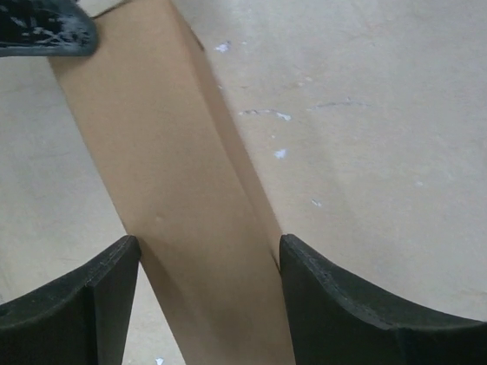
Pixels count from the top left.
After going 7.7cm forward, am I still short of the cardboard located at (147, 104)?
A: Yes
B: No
B: No

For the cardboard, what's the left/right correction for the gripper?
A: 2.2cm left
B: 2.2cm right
A: 2.2cm left

